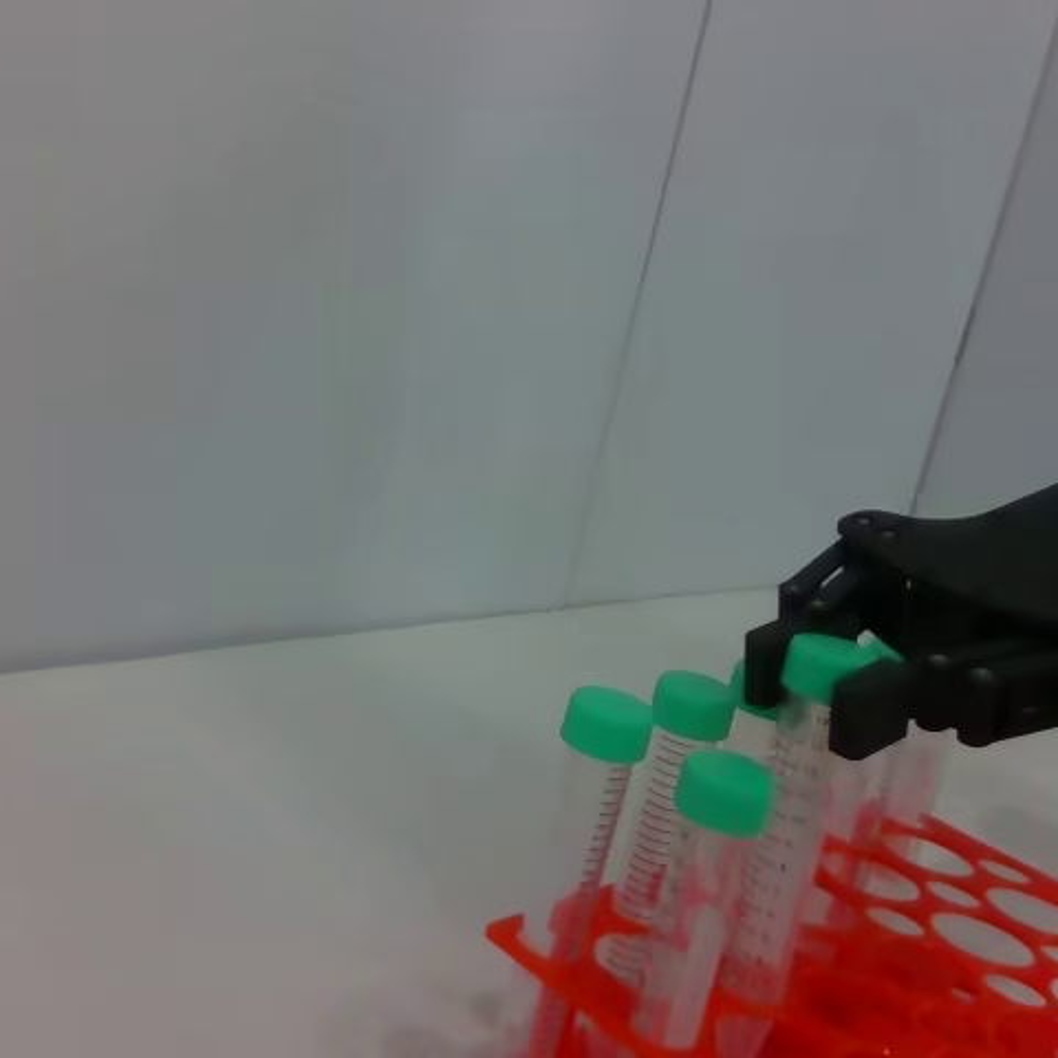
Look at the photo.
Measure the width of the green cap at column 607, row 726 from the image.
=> 0.8 in
